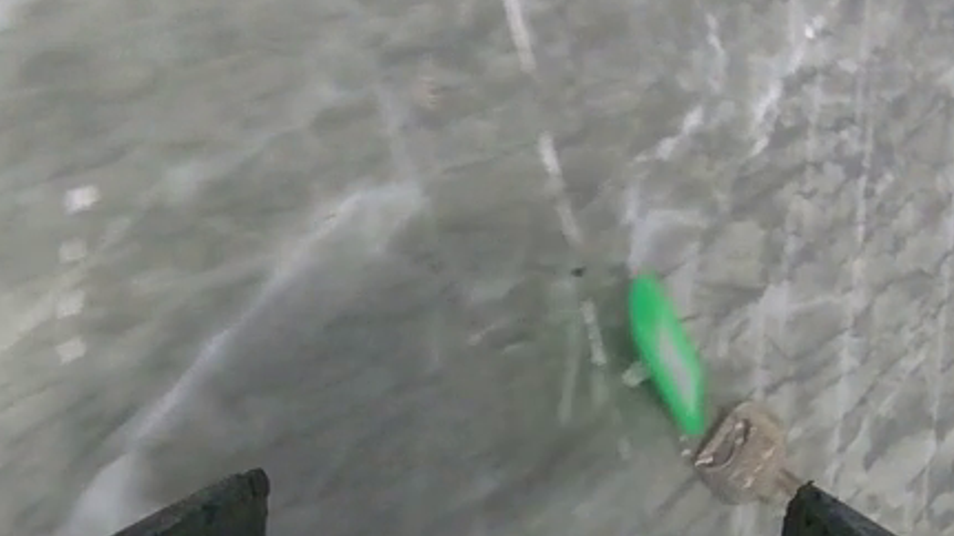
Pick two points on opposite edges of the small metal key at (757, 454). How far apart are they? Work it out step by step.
Real span ~ 2.4 cm
Opposite edges: (719, 493), (782, 430)
Span in the image = sqrt((782 - 719)**2 + (493 - 430)**2) = 89 px
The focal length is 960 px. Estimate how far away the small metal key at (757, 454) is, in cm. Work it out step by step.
Distance = focal length * real span / span in the image = 960 * 2.4 / 89 = 25.9 cm
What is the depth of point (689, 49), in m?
0.240
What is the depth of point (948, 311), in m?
0.278
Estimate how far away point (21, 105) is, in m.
0.180
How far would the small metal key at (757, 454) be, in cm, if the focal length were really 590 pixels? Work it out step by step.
Distance = focal length * real span / span in the image = 590 * 2.4 / 89 = 15.9 cm
